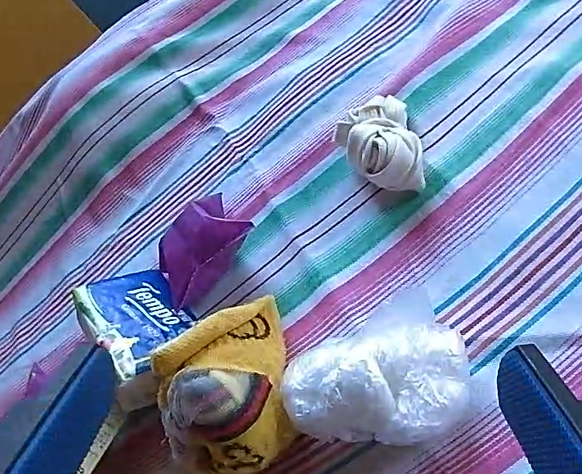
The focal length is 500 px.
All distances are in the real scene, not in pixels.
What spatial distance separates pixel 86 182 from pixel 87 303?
14.5 centimetres

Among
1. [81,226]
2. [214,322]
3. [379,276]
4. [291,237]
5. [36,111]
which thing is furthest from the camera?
[36,111]

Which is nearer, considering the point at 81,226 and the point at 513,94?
the point at 513,94

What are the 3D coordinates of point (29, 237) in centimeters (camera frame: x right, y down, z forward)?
(-21.4, 0.3, 37.3)

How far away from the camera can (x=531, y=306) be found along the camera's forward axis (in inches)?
7.17

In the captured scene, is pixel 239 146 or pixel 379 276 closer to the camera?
pixel 379 276

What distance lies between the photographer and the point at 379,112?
241 mm

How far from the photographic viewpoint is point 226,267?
0.834ft

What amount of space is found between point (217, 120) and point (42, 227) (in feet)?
0.56

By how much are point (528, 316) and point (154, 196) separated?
0.808ft

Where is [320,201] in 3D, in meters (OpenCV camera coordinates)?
(0.016, -0.018, 0.261)

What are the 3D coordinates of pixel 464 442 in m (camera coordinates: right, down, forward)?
(0.065, 0.079, 0.171)

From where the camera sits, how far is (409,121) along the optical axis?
255 millimetres

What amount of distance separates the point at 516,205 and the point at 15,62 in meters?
0.84

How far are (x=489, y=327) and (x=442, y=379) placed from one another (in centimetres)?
3.5

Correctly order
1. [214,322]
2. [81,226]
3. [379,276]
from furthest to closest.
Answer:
[81,226], [379,276], [214,322]

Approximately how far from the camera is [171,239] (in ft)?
0.83

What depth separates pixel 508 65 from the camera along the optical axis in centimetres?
24.0

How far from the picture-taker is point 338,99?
288 mm

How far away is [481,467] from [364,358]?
6.3 centimetres

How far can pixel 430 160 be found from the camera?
23.9 centimetres

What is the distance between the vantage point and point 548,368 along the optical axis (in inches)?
3.80

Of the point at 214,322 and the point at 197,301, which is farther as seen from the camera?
the point at 197,301
